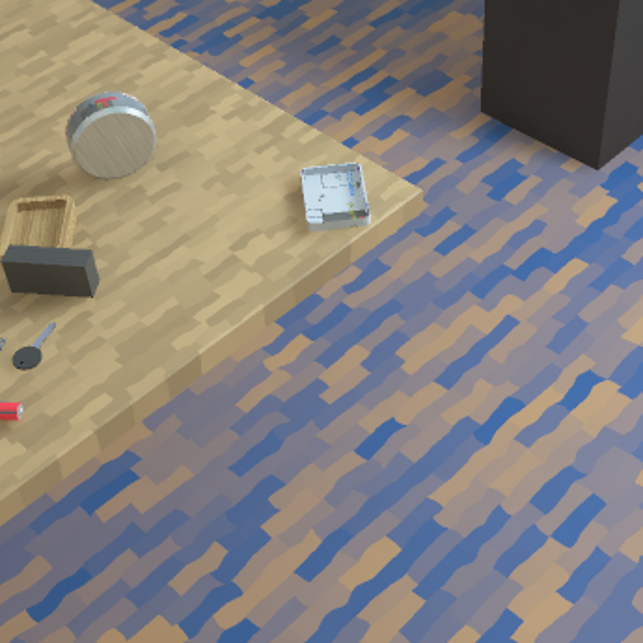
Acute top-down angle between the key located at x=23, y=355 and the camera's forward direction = 19°
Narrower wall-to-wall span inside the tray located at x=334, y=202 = 5.5cm
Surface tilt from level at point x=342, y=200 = 0°
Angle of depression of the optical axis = 47°
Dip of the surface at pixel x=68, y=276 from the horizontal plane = 90°
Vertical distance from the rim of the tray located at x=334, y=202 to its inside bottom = 0.9cm
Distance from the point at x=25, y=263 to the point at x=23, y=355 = 8.4cm
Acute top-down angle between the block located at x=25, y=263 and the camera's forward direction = 78°
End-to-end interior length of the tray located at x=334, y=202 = 7.8cm
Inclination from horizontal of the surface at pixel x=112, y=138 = 90°
